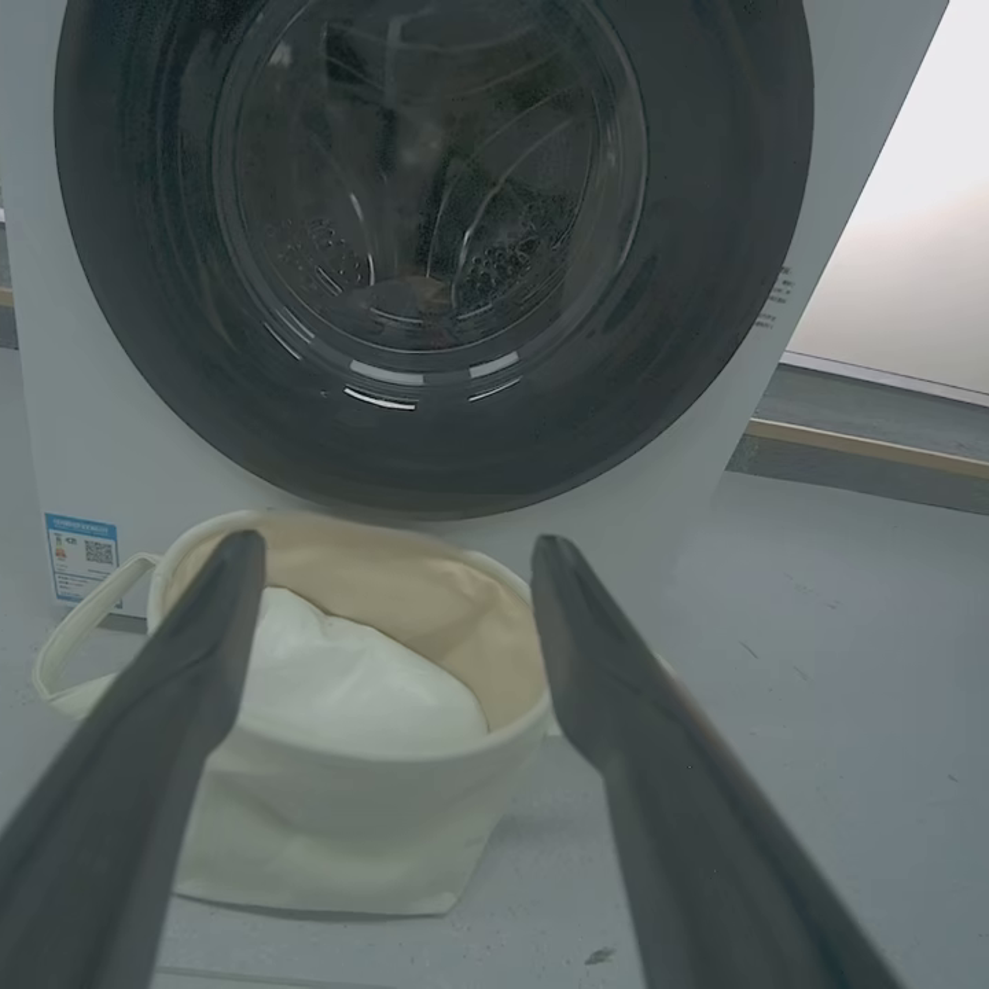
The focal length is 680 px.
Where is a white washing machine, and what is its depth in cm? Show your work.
Location: (427, 231)
Opposite edges: (18, 325), (793, 325)
Size in pixels = 793 - 18 = 775 px
Real size ≈ 61.0 cm
Depth = focal length · real size / size in pixels = 680 · 61.0 / 775 = 53.5 cm
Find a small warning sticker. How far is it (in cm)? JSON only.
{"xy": [80, 540], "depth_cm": 66.2}
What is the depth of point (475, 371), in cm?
56.4
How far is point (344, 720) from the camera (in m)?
0.586
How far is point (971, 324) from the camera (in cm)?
150.4
